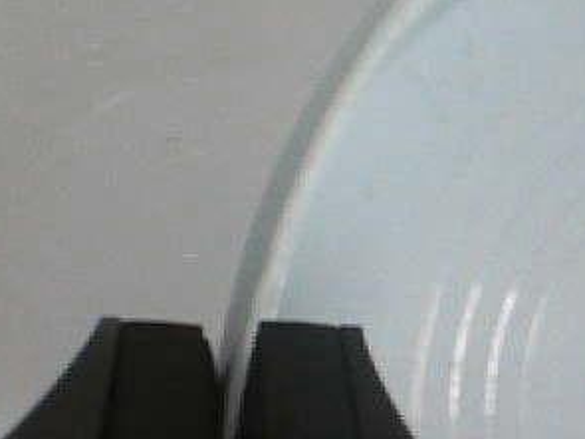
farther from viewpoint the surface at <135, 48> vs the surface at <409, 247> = the surface at <135, 48>
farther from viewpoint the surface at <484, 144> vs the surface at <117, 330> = the surface at <484, 144>
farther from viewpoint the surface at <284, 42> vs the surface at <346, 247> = the surface at <284, 42>
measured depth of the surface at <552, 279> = 15.8 cm
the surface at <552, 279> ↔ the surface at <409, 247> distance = 2.8 cm
